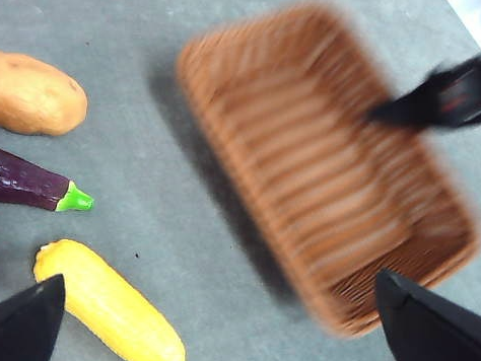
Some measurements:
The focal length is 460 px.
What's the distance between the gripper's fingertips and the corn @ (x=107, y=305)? 211 millimeters
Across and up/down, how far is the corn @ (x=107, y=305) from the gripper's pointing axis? 80 millimeters left, then 114 millimeters down
